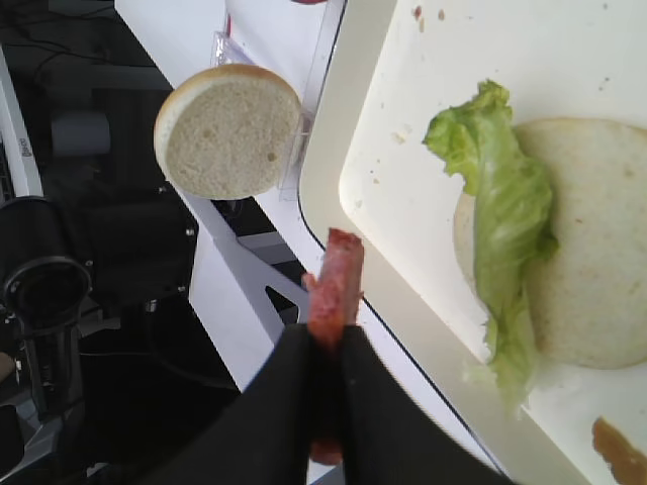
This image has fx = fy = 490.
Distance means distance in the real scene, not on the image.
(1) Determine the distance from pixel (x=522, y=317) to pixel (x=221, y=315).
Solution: 0.357 metres
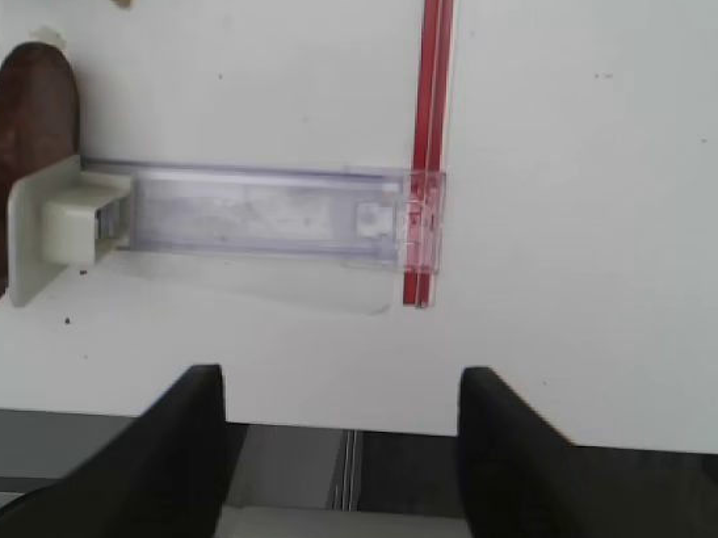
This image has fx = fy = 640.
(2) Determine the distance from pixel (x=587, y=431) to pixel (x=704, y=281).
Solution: 0.075 metres
